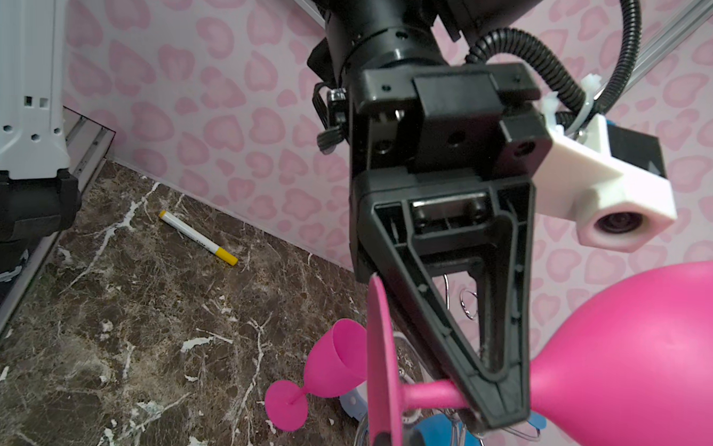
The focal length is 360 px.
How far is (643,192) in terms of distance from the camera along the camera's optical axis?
14.2 cm

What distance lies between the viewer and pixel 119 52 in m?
0.627

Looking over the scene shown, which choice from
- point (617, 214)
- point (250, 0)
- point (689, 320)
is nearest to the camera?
point (689, 320)

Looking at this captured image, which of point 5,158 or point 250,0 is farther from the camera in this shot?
point 250,0

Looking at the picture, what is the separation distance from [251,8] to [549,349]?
0.652 m

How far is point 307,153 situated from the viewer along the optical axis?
0.778 metres

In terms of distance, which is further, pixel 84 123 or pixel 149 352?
pixel 84 123

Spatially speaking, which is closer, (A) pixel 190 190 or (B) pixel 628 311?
(B) pixel 628 311

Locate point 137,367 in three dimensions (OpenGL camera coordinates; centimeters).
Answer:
(-26.5, -16.7, -45.9)

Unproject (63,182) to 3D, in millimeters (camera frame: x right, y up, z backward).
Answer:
(-283, 35, -388)

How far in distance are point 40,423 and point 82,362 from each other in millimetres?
67

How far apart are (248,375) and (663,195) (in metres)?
0.545

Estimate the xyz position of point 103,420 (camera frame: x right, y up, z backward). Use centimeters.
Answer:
(-26.9, -20.0, -40.4)

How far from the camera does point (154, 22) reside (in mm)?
610

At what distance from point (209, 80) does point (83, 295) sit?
37.7 cm

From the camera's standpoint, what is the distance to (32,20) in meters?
0.313

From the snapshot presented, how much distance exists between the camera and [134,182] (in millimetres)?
651

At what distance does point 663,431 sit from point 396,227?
10.3 cm

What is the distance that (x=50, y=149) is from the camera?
36.8cm

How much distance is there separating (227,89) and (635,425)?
0.716m

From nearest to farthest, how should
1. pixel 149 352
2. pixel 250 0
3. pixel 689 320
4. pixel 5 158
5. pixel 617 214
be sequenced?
pixel 689 320 < pixel 617 214 < pixel 5 158 < pixel 149 352 < pixel 250 0

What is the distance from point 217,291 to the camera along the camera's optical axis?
611 mm

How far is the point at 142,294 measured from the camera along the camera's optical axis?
0.527 metres
